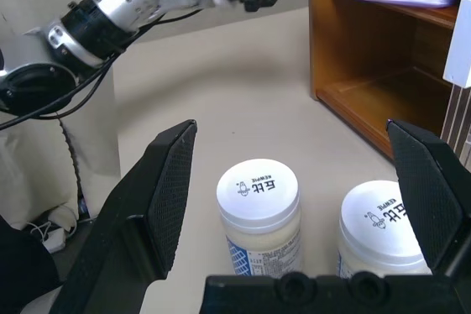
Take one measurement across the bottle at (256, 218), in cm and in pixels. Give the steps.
Actual size ≈ 4.6 cm
Edge pixels: (222, 222), (300, 214)
Size in pixels = √((300 − 222)² + (222 − 214)²) = 78 px
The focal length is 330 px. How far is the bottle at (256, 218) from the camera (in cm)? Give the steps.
Depth = focal length × actual size ÷ size in pixels = 330 × 4.6 ÷ 78 = 19.5 cm
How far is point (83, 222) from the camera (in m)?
1.092
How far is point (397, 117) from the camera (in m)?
0.338
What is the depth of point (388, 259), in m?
0.155
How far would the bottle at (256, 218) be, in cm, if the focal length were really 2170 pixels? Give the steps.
Depth = focal length × actual size ÷ size in pixels = 2170 × 4.6 ÷ 78 = 128.0 cm
